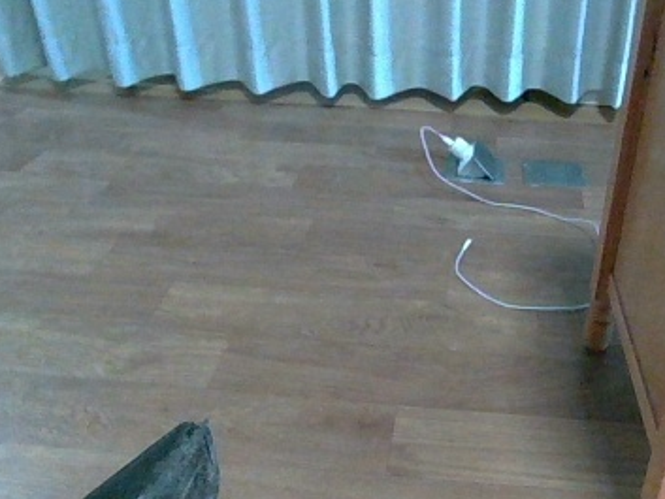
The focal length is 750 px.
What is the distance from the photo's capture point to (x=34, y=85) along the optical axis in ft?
6.781

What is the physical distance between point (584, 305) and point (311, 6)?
104.3 cm

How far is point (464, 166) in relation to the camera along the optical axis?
149.9cm

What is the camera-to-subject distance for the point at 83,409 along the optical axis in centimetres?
93.7

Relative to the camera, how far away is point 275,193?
1448 millimetres

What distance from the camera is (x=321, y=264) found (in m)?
1.207

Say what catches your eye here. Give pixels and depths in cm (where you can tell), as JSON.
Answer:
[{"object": "thin white cord", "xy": [458, 260]}, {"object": "floor socket", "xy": [479, 164], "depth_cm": 149.8}]

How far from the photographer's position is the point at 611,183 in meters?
0.849

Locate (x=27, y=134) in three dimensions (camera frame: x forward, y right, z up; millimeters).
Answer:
(1761, -655, 246)

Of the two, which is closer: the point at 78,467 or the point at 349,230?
the point at 78,467

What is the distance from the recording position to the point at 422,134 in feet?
5.566

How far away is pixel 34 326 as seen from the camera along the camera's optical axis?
1093 millimetres

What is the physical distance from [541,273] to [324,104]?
903 millimetres

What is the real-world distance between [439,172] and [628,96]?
741mm

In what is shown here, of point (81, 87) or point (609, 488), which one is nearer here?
point (609, 488)

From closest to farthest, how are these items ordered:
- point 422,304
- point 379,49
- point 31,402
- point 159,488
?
point 159,488 < point 31,402 < point 422,304 < point 379,49

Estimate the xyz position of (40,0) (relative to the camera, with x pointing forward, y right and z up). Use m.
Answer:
(1.885, -0.664, 0.571)

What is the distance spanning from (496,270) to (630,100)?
0.446m
